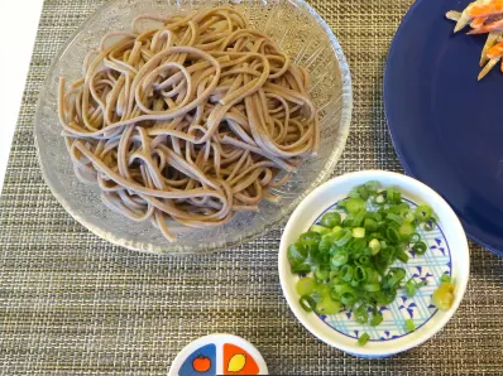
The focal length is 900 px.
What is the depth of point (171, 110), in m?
0.47
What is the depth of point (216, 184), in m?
0.46
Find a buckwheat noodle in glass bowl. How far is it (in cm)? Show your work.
Location: (192, 111)
Endpoints: (46, 174), (341, 51)
Apparent size = √((341 - 46)² + (174 - 51)²) = 320 px
Actual size ≈ 17.0 cm
Depth = focal length · actual size / apparent size = 900 · 17.0 / 320 = 47.8 cm
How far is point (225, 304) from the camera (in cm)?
47.8
